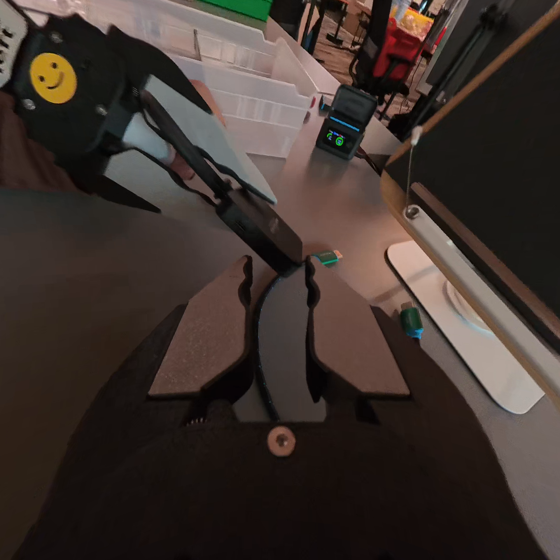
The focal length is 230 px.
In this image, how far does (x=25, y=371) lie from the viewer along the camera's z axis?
0.16m

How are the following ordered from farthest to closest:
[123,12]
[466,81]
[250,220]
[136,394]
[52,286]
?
1. [466,81]
2. [123,12]
3. [52,286]
4. [250,220]
5. [136,394]

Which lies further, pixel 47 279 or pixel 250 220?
pixel 47 279

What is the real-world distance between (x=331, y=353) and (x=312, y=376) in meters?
0.01

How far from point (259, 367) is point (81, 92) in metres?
0.21

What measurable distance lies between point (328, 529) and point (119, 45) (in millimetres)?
226

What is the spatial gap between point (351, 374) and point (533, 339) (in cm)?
18.6

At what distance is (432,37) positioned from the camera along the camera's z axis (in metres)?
1.59

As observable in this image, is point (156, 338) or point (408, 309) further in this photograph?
point (408, 309)

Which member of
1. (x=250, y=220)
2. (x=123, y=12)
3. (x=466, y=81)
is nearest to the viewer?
(x=250, y=220)

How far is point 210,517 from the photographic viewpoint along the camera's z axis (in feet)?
0.13

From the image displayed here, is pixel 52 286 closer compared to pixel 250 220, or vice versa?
pixel 250 220

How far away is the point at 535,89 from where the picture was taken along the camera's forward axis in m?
0.18

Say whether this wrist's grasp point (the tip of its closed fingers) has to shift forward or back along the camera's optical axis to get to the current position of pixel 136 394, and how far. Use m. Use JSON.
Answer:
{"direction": "back", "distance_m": 0.091}

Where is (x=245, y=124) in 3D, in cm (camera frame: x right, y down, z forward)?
(-4.9, -21.6, 32.8)

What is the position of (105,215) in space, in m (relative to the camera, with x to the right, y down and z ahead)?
(-0.178, -0.066, 0.239)

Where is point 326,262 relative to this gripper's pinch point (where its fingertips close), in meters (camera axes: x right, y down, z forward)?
(0.055, -0.007, 0.121)

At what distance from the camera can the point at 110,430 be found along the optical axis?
55 millimetres

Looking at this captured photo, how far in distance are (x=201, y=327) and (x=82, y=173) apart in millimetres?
145

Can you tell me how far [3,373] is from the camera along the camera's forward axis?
0.15 meters

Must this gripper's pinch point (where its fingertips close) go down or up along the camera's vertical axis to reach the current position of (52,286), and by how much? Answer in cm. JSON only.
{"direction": "down", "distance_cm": 1.9}

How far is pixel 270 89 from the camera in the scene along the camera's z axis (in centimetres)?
29.4

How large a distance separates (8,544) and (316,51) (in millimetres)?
5536

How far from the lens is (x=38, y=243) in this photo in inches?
8.07

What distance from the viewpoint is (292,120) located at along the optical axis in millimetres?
336

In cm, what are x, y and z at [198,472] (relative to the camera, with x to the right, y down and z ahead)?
(-1.6, 3.7, 4.5)

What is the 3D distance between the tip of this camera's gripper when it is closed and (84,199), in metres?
0.23
